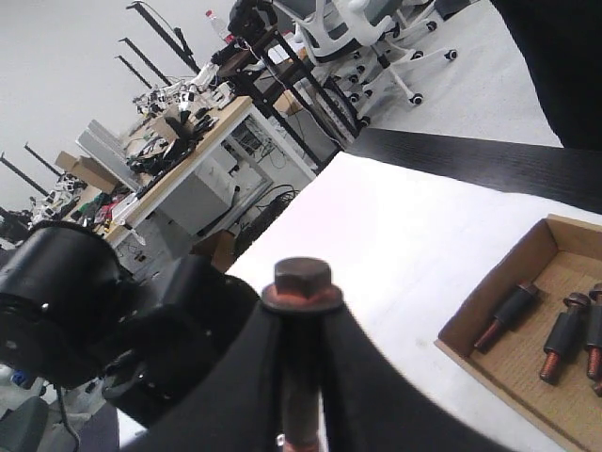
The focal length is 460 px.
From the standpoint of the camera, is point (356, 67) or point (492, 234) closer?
point (492, 234)

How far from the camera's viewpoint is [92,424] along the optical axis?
0.79m

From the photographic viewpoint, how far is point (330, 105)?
231.4 cm

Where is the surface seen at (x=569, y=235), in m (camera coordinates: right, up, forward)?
(0.230, -0.027, 0.398)

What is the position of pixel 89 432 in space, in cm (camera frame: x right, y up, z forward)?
(-35.4, -38.0, 77.3)

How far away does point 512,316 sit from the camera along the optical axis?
0.40 metres

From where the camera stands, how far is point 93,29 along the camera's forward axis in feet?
13.94

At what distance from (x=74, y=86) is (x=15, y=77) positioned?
1.567 ft

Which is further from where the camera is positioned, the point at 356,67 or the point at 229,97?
the point at 356,67

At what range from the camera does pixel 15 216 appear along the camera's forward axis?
2.84 m

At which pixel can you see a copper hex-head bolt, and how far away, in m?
(301, 277), 0.103 m

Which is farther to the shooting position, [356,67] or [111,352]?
[356,67]

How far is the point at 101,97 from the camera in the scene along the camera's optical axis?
443.9 cm

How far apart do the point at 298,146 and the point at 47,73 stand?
3056 millimetres

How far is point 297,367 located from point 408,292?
1.413 ft

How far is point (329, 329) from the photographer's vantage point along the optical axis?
0.324ft

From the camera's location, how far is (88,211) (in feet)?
7.22

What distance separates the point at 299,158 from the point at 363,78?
1.42 m
